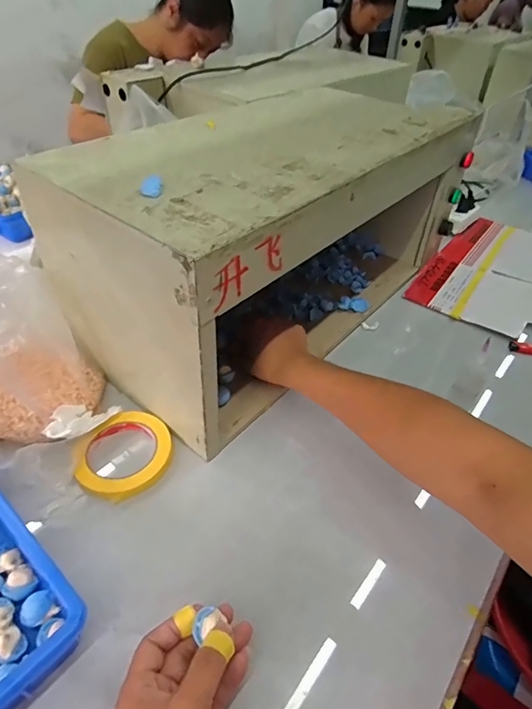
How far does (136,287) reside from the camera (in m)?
0.44

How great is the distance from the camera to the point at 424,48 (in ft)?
4.50

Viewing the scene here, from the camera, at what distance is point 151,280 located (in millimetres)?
418

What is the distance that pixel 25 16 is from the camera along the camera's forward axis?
1.78 m

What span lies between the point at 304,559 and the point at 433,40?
1570mm

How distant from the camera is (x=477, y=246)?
3.013ft

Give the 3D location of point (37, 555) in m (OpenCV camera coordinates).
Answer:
(-0.201, 0.176, 0.413)

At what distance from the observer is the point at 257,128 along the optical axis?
0.60 m

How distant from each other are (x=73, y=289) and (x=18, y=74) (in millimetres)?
1854

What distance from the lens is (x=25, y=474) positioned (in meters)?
0.48

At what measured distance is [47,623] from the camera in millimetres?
408

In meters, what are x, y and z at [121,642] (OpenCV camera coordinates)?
(-0.126, 0.252, 0.413)

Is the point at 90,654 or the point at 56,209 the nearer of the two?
the point at 90,654

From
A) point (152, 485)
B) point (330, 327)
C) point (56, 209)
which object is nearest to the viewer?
point (56, 209)

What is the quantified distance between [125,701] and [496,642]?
22.44 inches

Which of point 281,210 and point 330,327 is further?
point 330,327

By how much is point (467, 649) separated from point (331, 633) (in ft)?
0.41

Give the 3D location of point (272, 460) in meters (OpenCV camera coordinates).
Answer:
(0.009, 0.129, 0.559)

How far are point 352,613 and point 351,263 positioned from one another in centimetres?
57.1

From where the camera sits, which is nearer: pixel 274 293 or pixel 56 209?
pixel 56 209

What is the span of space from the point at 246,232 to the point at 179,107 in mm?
555

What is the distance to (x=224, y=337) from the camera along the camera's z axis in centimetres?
67.4

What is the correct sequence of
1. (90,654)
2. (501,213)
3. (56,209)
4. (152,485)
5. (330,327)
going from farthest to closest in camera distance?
(501,213) > (330,327) > (152,485) > (56,209) > (90,654)
